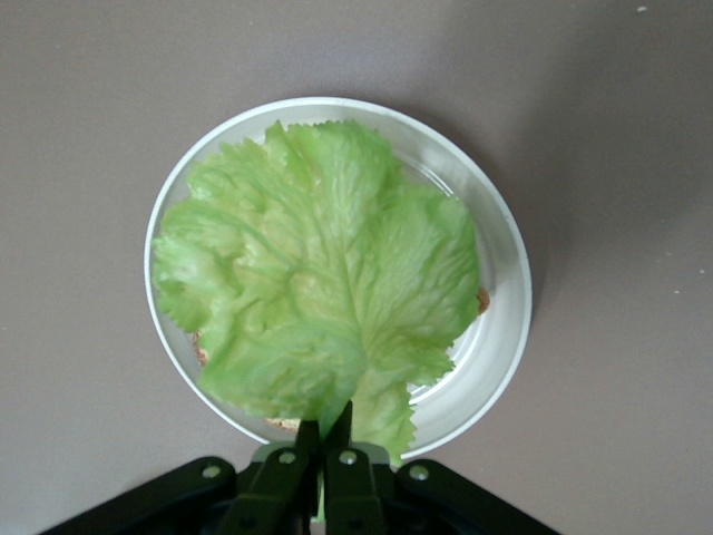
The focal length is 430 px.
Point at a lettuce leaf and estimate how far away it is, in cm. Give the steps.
Location: (318, 273)
Opposite edges: (170, 209), (458, 337)
Apparent size = √((458 - 170)² + (337 - 209)²) = 315 px
Actual size ≈ 10.6 cm
Depth = focal length · actual size / apparent size = 430 · 10.6 / 315 = 14.5 cm
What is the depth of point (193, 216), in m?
0.137
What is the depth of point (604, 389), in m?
0.236
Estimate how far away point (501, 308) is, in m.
0.211
